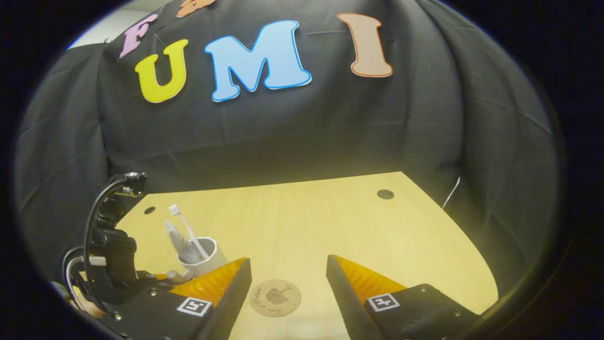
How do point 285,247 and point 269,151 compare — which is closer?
point 285,247

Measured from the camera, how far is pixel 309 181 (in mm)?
667

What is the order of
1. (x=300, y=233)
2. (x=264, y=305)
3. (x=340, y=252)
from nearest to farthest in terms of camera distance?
(x=264, y=305) → (x=340, y=252) → (x=300, y=233)

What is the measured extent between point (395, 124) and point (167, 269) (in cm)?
83.7

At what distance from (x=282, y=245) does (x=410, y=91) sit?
0.678m

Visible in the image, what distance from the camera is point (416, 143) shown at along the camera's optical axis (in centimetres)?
57.3

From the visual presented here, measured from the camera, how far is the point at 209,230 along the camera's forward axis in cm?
42.7

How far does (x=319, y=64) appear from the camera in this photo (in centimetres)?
48.8

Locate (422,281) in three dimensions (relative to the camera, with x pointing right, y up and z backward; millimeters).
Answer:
(244, -234, -229)

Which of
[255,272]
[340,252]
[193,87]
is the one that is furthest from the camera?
[193,87]

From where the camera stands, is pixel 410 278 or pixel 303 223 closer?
pixel 410 278

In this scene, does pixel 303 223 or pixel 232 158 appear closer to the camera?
pixel 303 223

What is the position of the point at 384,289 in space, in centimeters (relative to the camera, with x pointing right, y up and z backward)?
(5.2, -7.9, -7.8)

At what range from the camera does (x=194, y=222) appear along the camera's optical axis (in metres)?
0.464

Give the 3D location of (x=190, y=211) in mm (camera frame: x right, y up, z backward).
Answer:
(-374, -155, -514)

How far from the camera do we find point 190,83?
0.540 meters

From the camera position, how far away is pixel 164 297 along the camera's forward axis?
50 mm

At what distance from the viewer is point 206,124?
0.611m

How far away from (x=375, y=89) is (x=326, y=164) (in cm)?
35.2

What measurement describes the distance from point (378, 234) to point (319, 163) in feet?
1.174

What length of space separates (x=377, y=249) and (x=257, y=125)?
1.821 ft

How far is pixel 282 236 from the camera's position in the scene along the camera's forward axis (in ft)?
1.332

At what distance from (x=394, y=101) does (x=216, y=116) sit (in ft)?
2.085
